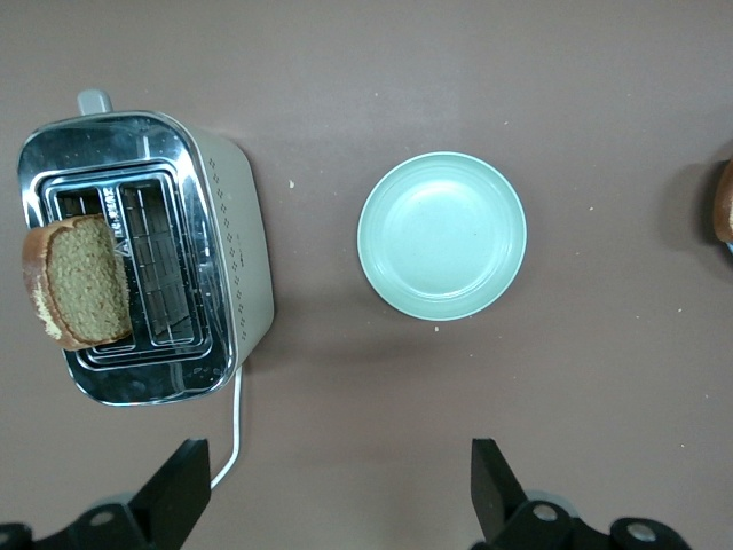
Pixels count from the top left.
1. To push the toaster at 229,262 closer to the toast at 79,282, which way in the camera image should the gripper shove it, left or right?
left
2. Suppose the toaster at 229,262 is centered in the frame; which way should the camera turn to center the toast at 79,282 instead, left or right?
left
